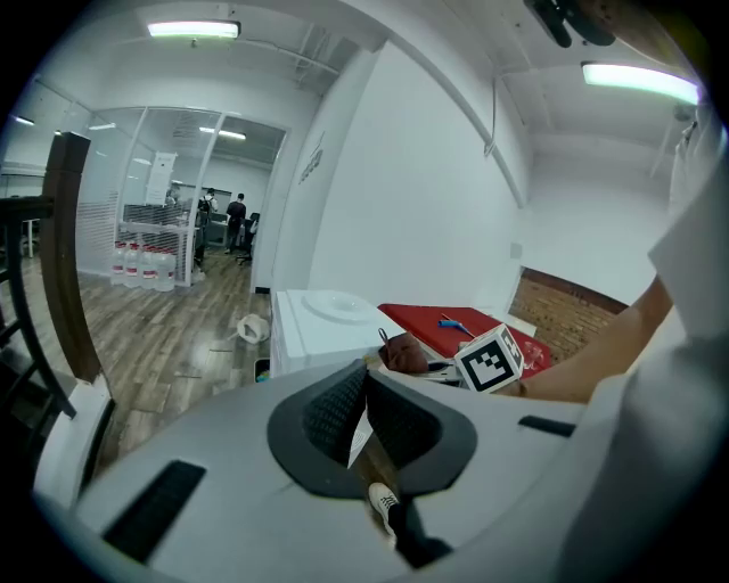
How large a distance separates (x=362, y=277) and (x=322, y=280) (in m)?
0.186

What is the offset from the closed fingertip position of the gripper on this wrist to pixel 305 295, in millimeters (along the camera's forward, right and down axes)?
(298, -152, -35)

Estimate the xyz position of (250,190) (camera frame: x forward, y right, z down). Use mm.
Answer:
(3735, -3057, -2604)

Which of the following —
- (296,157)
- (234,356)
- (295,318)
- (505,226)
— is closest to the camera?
(295,318)

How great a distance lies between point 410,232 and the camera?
2.732 feet

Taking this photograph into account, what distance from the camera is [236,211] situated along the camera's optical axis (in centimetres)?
343.7

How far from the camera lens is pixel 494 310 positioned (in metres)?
1.800

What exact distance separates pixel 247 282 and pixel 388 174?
274.3 cm

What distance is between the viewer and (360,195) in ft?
2.096

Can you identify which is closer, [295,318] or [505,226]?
[295,318]

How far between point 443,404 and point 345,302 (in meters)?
0.414

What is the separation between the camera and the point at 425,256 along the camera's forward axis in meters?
0.945

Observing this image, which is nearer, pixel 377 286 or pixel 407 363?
pixel 407 363

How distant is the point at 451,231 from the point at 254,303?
2.253 metres

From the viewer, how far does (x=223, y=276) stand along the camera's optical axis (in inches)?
95.68

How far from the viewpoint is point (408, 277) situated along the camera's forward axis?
3.039 feet

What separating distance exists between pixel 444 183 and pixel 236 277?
10.428ft

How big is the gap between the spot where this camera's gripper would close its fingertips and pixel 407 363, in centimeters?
19.9

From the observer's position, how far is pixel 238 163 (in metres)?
3.337

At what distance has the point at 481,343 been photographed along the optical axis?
18.6 centimetres

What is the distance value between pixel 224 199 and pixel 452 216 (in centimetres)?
541.2

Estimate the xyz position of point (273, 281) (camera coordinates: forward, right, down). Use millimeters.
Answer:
(1900, -1073, -73)

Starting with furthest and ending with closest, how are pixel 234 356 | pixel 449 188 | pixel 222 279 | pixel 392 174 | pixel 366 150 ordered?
pixel 222 279 → pixel 234 356 → pixel 449 188 → pixel 392 174 → pixel 366 150

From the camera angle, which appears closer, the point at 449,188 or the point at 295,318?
the point at 295,318

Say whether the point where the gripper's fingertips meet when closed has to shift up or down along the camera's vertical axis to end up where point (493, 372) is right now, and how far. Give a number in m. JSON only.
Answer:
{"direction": "down", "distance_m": 0.052}

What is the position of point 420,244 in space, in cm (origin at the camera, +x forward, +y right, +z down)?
(89.6, 30.6, -23.9)

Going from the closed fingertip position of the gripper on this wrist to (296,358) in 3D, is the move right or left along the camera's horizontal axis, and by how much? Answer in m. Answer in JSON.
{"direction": "left", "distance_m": 0.112}
